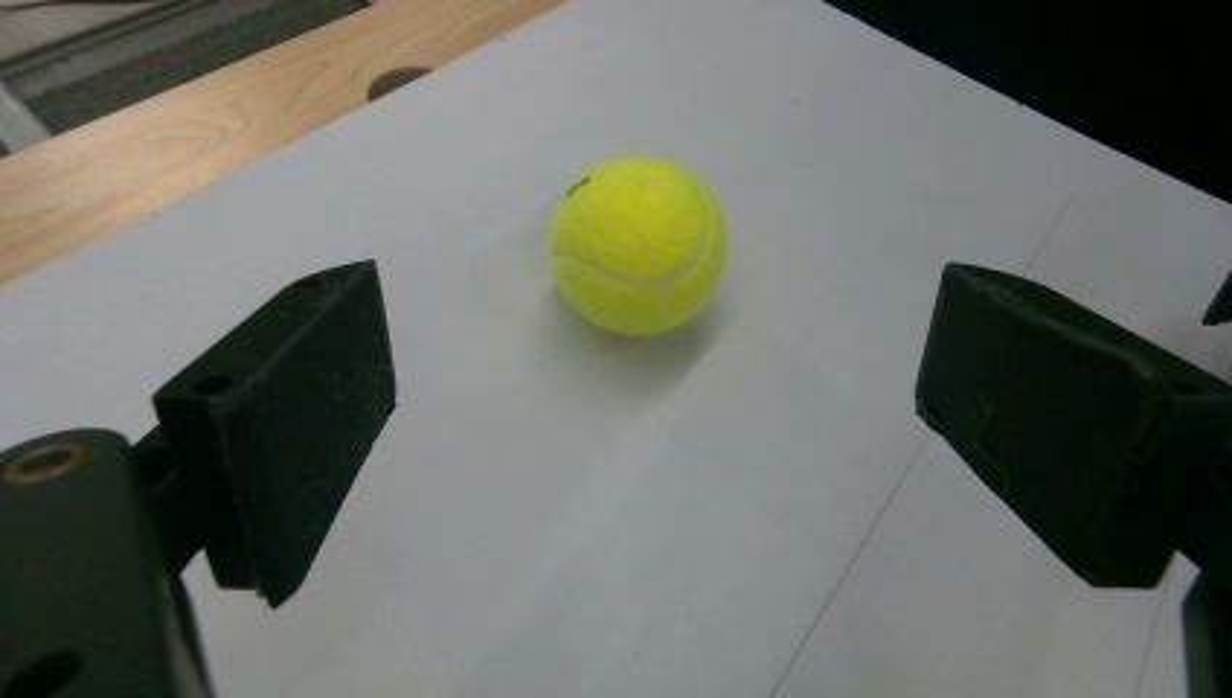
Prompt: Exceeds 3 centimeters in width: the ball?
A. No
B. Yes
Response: B

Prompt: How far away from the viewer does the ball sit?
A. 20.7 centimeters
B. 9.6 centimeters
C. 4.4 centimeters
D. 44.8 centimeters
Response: A

